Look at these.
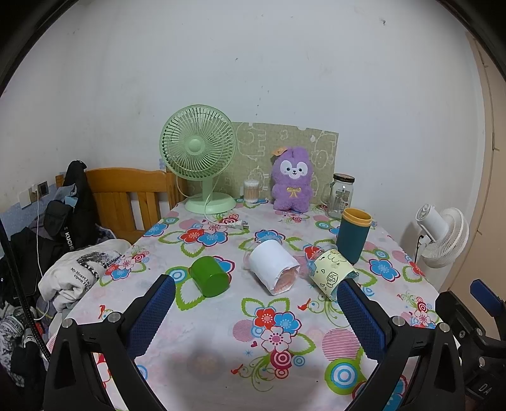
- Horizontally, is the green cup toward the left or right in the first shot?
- Right.
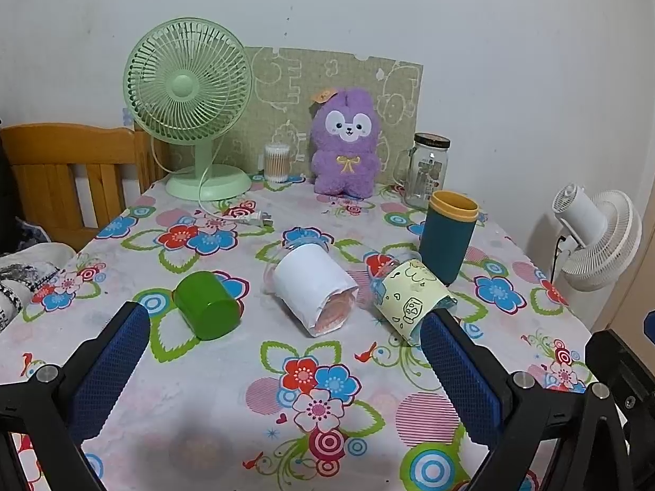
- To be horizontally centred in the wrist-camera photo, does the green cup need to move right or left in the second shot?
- Left.
